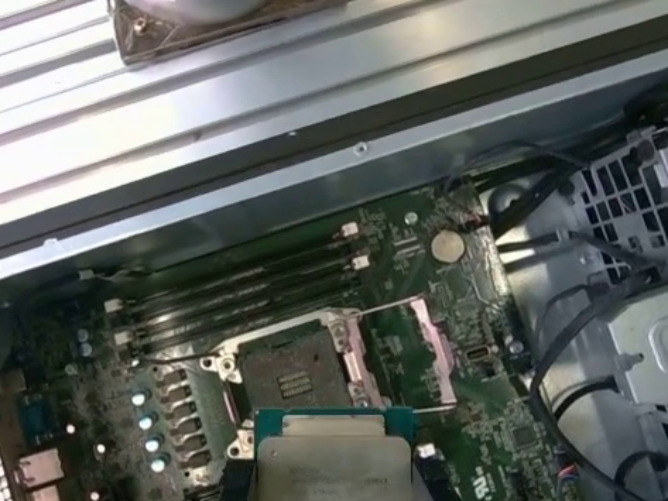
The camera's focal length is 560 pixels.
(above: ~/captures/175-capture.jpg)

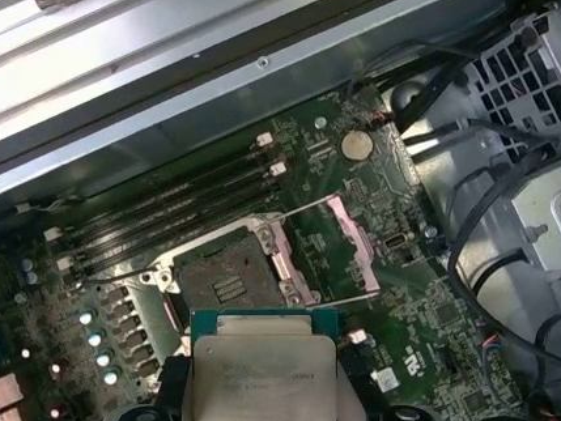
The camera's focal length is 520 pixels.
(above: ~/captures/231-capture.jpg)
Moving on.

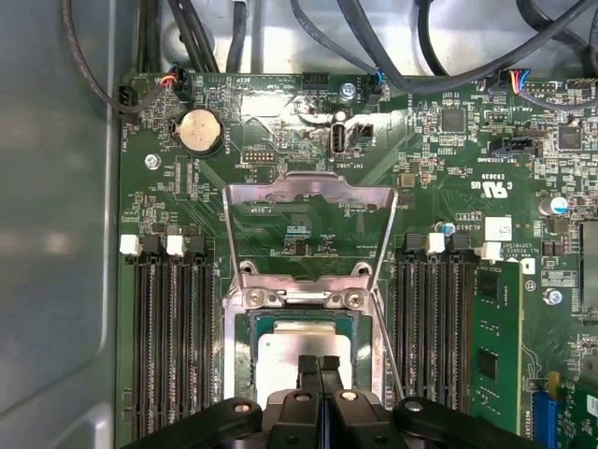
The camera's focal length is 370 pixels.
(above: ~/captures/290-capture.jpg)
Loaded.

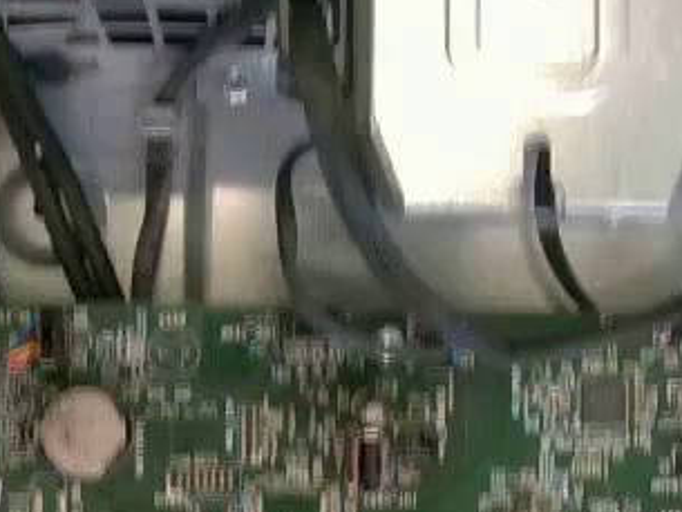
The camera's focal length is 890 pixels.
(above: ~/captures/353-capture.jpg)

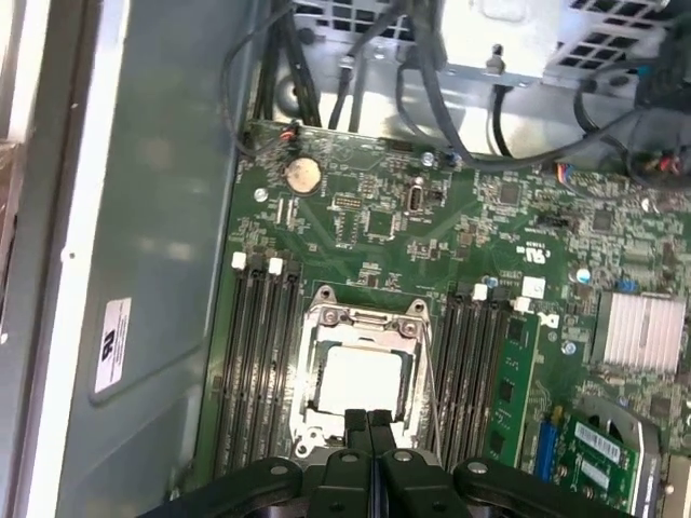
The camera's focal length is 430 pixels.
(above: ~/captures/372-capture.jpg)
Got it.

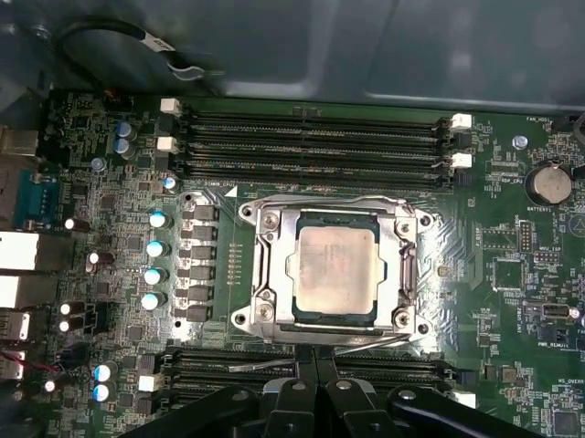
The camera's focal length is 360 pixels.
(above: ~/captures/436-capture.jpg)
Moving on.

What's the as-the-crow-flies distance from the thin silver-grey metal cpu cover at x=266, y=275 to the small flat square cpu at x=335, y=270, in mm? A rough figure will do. Around 35mm.
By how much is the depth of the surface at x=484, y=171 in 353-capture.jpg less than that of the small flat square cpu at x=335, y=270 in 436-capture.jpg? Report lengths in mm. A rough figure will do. 48mm.
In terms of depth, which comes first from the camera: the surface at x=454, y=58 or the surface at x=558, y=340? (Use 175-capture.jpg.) The surface at x=558, y=340.
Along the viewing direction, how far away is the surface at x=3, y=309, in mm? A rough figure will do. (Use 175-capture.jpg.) Around 285mm.
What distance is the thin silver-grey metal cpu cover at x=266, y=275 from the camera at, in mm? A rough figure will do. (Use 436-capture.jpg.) Around 184mm.
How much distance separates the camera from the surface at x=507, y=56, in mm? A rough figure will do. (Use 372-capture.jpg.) Around 173mm.
